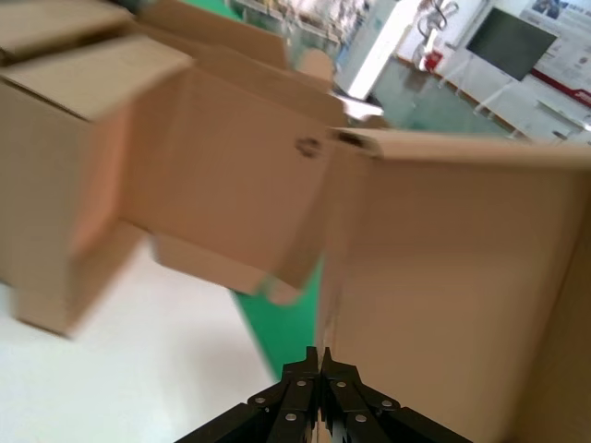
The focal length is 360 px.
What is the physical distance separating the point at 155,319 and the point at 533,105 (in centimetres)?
644.0

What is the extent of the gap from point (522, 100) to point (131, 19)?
6426mm

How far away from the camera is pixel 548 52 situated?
5159 millimetres

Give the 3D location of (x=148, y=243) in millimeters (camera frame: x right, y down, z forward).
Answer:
(-192, 25, 465)

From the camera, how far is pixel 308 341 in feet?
1.535

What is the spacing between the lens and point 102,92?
23.5 centimetres

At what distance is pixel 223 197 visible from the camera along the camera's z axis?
1.456 ft

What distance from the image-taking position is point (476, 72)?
230.11 inches

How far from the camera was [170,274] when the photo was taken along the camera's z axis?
44.7 centimetres

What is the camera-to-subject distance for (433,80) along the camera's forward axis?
6.225 m

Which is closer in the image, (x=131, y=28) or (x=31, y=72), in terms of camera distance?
(x=31, y=72)

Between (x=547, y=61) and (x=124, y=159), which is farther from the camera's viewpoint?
(x=547, y=61)

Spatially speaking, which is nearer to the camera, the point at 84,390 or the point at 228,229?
the point at 84,390

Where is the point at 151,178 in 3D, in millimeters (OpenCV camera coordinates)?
(-175, -55, 435)

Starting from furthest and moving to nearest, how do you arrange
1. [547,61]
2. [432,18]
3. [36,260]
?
[547,61], [432,18], [36,260]

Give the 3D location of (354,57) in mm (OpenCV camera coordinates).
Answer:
(467, -1371, 2969)

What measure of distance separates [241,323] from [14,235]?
0.253m

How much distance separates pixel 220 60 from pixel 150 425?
1.144 feet

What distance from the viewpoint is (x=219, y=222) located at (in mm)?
466

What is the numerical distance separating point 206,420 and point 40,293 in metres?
0.187

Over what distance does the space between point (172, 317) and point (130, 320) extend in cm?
4.4

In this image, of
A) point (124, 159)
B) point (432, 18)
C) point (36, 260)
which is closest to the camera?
point (36, 260)

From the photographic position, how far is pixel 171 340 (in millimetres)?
385
